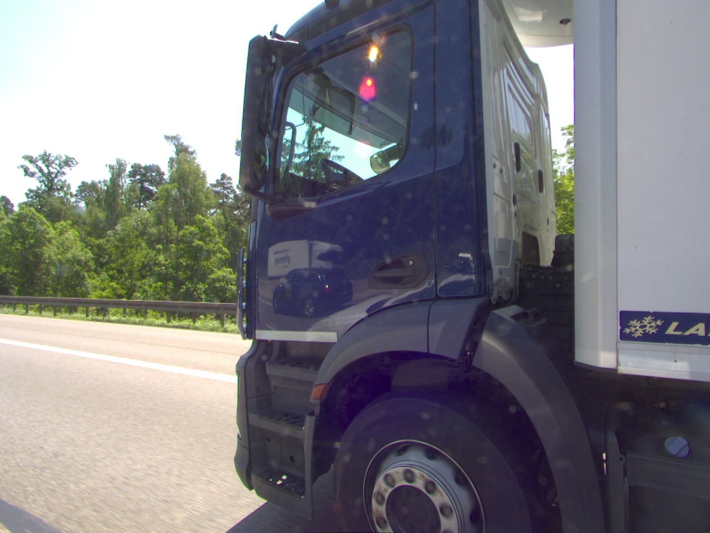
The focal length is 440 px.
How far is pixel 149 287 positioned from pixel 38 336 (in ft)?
89.3

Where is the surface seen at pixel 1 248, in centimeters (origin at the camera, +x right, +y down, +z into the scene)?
(-3435, -162, 4203)

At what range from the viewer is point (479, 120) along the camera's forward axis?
5.90ft

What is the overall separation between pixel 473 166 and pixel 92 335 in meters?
12.4

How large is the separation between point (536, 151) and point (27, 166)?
74.6 m

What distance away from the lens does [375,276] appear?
2.05 m

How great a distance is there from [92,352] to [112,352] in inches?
19.8

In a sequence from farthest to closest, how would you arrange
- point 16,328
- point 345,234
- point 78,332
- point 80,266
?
point 80,266, point 16,328, point 78,332, point 345,234

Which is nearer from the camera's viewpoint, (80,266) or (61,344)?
(61,344)

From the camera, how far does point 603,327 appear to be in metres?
2.18

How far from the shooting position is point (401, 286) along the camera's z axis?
196 centimetres

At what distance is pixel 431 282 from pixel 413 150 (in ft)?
2.08

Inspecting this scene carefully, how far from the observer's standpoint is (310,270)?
2288 millimetres

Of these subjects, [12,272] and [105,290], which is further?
[12,272]

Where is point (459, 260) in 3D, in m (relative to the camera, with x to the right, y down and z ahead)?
(0.44, -0.03, 1.85)

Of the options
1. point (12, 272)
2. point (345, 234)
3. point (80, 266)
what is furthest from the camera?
point (12, 272)

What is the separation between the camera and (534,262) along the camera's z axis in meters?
2.07

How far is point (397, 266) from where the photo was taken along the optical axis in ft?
6.61

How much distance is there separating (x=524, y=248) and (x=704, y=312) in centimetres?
67

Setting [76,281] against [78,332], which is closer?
[78,332]

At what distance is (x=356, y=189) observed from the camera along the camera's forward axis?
219 cm

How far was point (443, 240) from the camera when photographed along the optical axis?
1.90m

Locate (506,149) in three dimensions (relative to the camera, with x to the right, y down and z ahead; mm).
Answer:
(621, -458, 1802)
